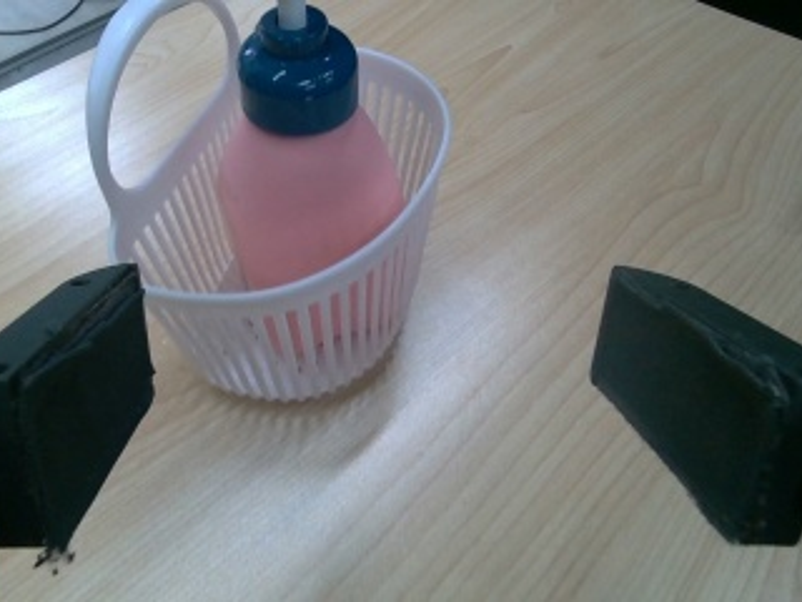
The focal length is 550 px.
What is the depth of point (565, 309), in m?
0.268
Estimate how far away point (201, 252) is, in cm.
23.7
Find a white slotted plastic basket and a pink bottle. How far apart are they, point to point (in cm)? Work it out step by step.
White slotted plastic basket: at (251, 337), depth ≈ 18.2 cm
Pink bottle: at (309, 189), depth ≈ 17.6 cm
Offset in the image plane ≈ 5.2 cm
Depth offset = 18.2 − 17.6 = 0.6 cm
Straight-line distance = √(offset in the image plane² + depth offset²) = √(5.2² + 0.6²) = 5.2 cm
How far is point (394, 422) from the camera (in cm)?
23.8
